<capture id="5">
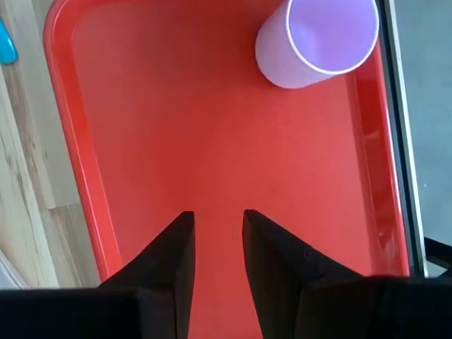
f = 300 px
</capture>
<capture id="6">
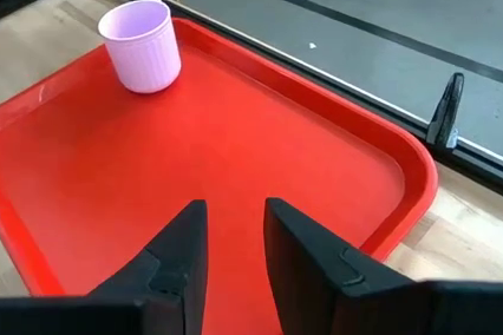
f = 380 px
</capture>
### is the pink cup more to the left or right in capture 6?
Left.

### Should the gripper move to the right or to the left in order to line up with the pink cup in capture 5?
Right.

